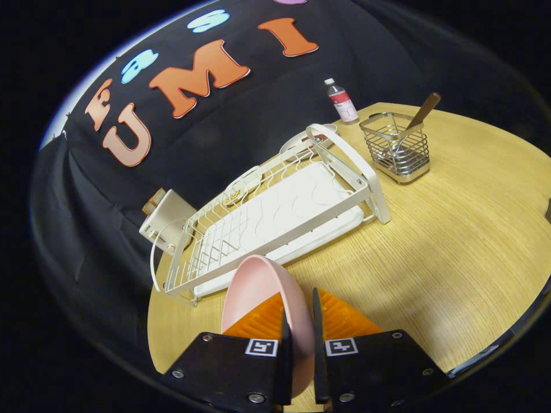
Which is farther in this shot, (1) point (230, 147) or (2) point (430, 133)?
(1) point (230, 147)

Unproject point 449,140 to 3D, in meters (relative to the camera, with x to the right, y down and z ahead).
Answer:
(0.337, -0.162, 0.227)

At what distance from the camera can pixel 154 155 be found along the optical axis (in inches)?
25.45

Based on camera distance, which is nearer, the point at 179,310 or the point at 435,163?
the point at 435,163

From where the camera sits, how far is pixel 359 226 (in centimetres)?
22.9

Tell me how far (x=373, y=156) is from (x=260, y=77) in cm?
54.8

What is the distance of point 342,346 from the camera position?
5.5cm

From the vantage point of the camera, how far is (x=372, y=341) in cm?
5.3

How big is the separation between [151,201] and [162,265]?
26.0 centimetres

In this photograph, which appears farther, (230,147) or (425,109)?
(230,147)

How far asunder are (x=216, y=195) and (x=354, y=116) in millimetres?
649

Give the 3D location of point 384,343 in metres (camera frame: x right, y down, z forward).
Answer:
(0.045, 0.069, 0.049)

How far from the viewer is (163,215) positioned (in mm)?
471

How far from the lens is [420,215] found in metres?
0.18

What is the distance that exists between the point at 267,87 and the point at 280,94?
62 millimetres

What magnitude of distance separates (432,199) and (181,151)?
31.28 inches

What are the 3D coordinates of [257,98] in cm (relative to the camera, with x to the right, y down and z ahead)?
(-8.0, -44.8, 57.3)

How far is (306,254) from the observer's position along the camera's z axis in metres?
0.24

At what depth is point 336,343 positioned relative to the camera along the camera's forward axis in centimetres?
5.8

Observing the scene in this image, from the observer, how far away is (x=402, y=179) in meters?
0.22

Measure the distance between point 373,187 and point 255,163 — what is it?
0.62 meters

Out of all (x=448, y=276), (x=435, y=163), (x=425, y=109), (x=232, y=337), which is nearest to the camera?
(x=232, y=337)

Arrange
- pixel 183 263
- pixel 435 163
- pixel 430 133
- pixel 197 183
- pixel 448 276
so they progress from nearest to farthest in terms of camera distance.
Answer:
1. pixel 448 276
2. pixel 435 163
3. pixel 430 133
4. pixel 183 263
5. pixel 197 183
